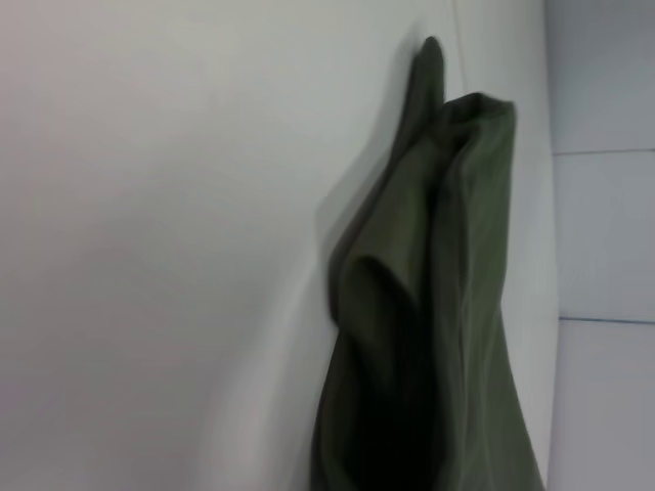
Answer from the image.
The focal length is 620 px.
What is the range offset of pixel x=636, y=208 behind pixel x=44, y=58, in centimeters? No need to be exact. -> 97
Is pixel x=346, y=429 more distant from the camera than 10 centimeters? True or false? -> True.
distance from camera to pixel x=202, y=227, in centimeters? No need to be exact. -> 13
By what amount is pixel x=337, y=124 deeper than pixel x=88, y=81, in centimeters? No need to be exact. -> 10
What depth does the camera see pixel x=206, y=224 at, in centimeters? No need to be exact. -> 13
Could you work out the distance between pixel x=44, y=58 and pixel x=337, y=124, in centimeters? No need to be exact. -> 12
